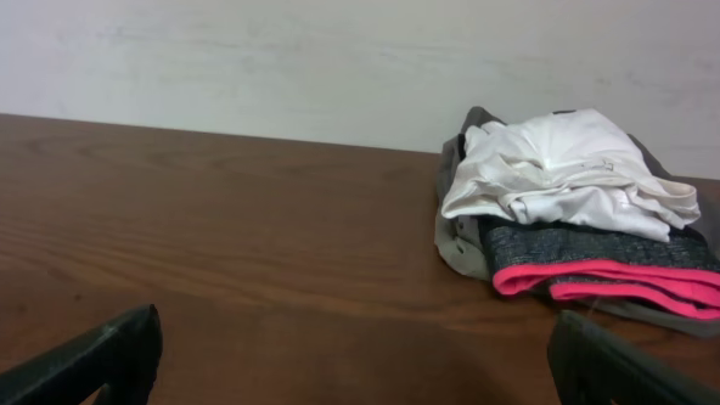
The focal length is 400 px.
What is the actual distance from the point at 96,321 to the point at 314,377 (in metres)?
0.177

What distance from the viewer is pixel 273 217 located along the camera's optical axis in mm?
439

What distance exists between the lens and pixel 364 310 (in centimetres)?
33.1

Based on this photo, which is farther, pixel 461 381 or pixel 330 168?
pixel 330 168

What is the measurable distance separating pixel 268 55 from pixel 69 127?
0.351 meters

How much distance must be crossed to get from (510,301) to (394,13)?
0.392 m

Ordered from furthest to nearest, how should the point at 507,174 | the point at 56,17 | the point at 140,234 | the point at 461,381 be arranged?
the point at 56,17
the point at 140,234
the point at 507,174
the point at 461,381

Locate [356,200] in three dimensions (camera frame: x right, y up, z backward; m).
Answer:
(-0.004, 0.003, -0.481)

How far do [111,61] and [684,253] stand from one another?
74.9cm

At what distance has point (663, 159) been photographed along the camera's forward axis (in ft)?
1.915

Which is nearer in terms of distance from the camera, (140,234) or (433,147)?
(140,234)

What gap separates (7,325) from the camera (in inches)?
11.61

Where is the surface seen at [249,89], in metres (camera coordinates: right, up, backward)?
(-0.168, 0.173, -0.597)

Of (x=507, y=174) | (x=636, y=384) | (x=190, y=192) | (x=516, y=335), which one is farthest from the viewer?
(x=190, y=192)

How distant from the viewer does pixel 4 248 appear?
0.366 meters

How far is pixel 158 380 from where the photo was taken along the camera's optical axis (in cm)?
26.5

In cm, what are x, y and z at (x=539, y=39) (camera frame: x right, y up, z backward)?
(23.9, 21.8, -52.2)

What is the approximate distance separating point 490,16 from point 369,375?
466mm

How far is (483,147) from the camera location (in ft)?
1.323

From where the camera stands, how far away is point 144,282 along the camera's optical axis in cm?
34.1

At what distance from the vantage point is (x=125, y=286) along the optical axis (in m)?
0.337

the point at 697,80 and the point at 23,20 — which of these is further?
the point at 23,20

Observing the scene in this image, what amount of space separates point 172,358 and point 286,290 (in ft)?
0.333
